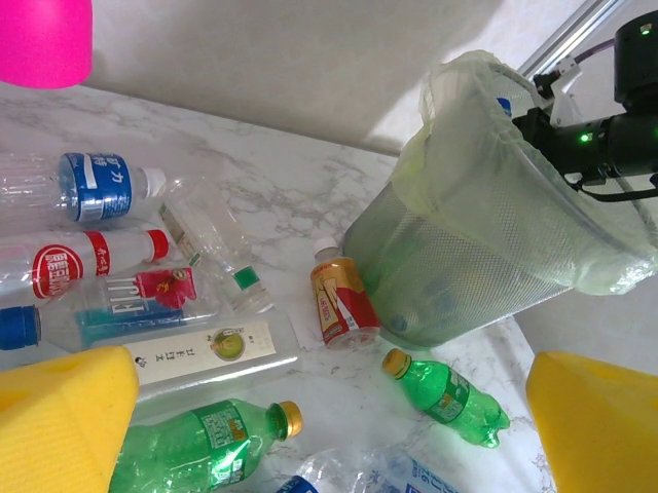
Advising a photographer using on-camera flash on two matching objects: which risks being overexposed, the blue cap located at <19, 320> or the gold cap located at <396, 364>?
the blue cap
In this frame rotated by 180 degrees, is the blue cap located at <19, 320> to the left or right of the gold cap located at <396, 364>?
right
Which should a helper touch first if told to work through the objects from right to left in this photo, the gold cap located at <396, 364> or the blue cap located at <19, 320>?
the gold cap
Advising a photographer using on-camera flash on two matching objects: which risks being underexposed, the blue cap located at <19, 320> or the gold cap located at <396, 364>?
the gold cap
